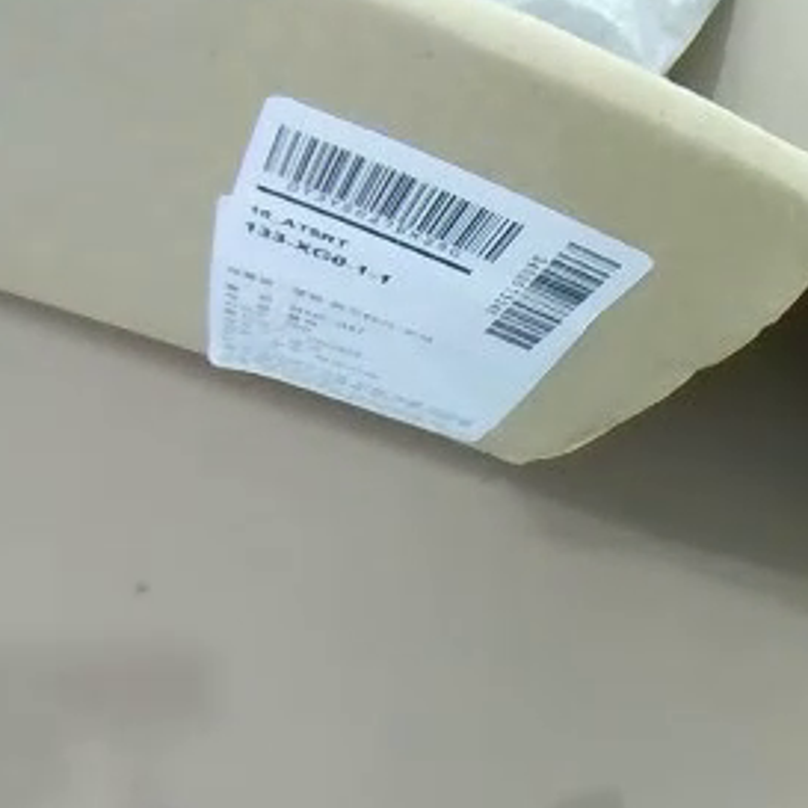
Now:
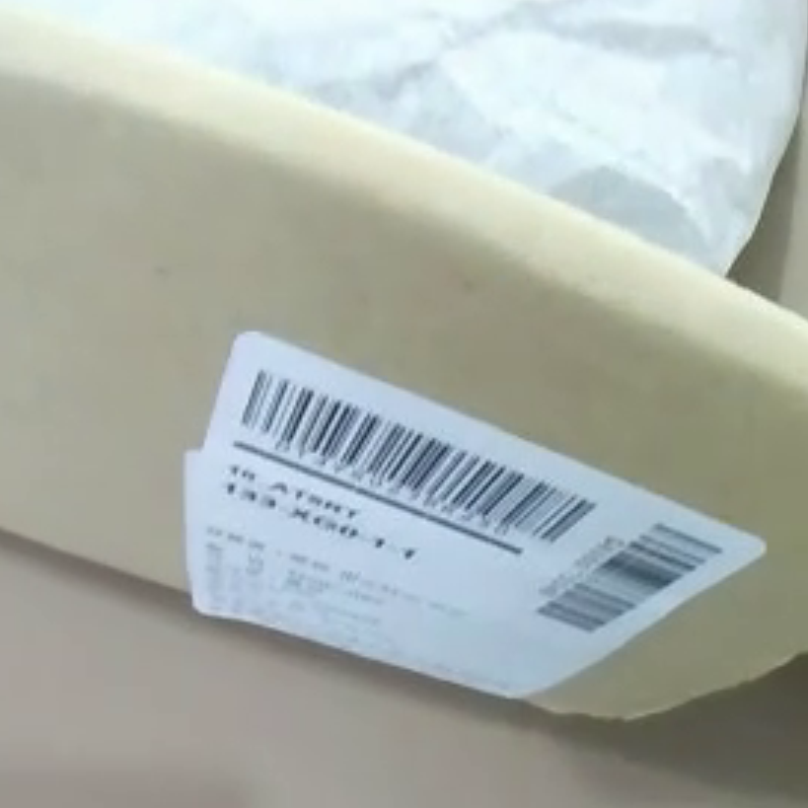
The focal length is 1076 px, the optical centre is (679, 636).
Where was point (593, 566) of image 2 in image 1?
[525, 284]
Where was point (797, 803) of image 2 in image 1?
[727, 560]
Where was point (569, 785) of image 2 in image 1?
[524, 528]
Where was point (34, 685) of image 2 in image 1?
[68, 433]
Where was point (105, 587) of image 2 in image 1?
[131, 352]
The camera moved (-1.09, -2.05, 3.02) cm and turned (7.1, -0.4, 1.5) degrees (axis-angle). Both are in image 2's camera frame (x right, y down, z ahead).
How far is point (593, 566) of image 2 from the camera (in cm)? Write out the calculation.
In image 1: (525, 284)
Lens distortion: too large to triangulate
Depth by eye: about 10.5 cm
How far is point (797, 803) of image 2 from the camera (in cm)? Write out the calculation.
In image 1: (727, 560)
Lens distortion: small
With the camera's turn undone = (727, 560) rotated by (-7.1, 0.4, -1.5) degrees = (734, 692)
Parallax in y = 692 - 803 = -111 px
Pixels from centre = 692 - 636 = 56 px
Depth = (focal length * move down - pixels from centre * move ahead) / parallax = (1076 * (-2.05) - 56 * 3.02) / (-111) = (-2205.8 - 169.12) / (-111) = -2374.92 / (-111) = 21.4 cm
